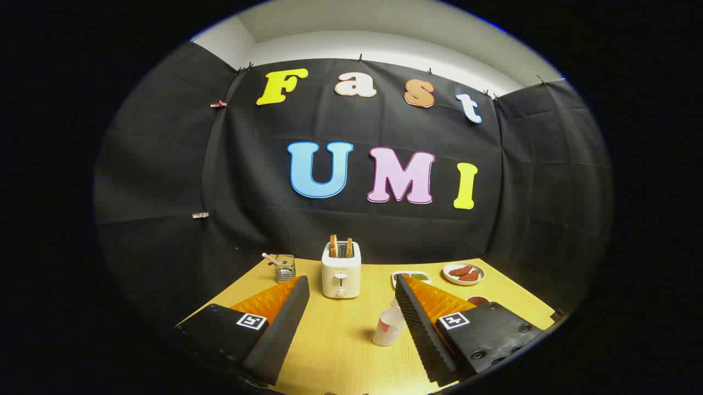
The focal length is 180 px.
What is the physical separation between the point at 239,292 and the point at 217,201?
0.580 meters

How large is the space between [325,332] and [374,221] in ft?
1.980

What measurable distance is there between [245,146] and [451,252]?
1302mm

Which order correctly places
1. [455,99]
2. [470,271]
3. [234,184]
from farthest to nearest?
[455,99] → [234,184] → [470,271]

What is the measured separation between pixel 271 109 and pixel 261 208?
592 mm

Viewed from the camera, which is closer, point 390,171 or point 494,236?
point 390,171

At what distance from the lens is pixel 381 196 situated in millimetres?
838

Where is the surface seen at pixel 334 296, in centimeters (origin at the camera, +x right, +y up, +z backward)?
(-6.6, -33.0, -49.2)

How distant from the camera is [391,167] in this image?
83.2 centimetres

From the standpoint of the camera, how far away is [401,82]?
31.39 inches

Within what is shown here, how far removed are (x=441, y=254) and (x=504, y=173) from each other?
771mm

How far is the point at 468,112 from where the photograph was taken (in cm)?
85.4

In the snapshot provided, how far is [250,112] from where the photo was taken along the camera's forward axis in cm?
72.5

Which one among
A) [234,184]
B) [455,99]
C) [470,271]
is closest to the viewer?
[470,271]

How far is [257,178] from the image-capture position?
758 millimetres

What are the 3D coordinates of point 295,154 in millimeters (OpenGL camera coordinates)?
(-278, 267, -780)

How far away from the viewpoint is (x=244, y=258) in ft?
2.566

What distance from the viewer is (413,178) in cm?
84.8

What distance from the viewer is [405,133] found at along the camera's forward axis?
826mm

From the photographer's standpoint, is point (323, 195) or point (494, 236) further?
point (494, 236)

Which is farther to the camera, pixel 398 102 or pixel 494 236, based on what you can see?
pixel 494 236

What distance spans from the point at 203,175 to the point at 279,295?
3.373 feet

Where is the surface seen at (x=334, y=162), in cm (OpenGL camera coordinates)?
(-9.6, 22.2, -80.3)
